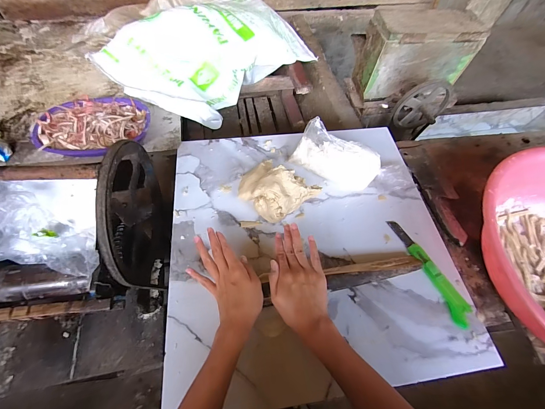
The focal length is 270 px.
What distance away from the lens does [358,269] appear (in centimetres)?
44.6

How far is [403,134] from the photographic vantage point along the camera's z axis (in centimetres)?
108.3

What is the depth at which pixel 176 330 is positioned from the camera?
42.5 cm

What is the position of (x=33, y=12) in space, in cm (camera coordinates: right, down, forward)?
(-99.1, -79.8, 111.1)

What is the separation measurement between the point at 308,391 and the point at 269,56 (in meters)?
0.983

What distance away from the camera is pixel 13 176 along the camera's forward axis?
428mm

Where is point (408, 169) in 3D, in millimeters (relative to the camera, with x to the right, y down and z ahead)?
(294, -76, 577)

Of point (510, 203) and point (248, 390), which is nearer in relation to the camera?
point (248, 390)

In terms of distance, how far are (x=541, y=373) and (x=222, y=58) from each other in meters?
1.673

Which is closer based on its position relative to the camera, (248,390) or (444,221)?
(248,390)

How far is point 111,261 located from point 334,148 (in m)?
0.412

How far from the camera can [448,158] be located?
0.616 m

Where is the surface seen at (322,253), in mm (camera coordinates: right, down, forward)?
(91, 85, 490)

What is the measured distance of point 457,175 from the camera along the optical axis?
23.77 inches

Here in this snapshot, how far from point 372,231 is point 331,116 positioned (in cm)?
63.2

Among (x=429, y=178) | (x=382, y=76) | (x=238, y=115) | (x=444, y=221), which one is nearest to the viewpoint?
(x=444, y=221)

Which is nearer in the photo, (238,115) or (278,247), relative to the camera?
(278,247)

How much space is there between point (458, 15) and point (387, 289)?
35.19 inches

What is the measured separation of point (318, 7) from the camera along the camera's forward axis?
139.0 centimetres

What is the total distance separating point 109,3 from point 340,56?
3.846 ft

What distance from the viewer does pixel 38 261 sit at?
442 mm

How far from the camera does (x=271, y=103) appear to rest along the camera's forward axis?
48.21 inches

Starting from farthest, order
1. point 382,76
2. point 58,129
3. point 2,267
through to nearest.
1. point 382,76
2. point 58,129
3. point 2,267
